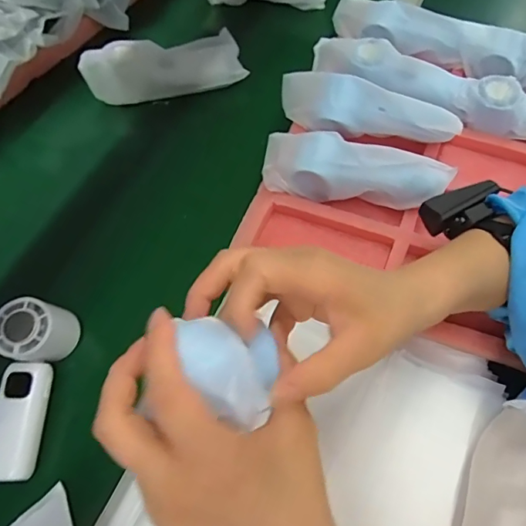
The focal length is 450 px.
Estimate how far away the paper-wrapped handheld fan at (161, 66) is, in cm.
58.9
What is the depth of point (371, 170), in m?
0.464
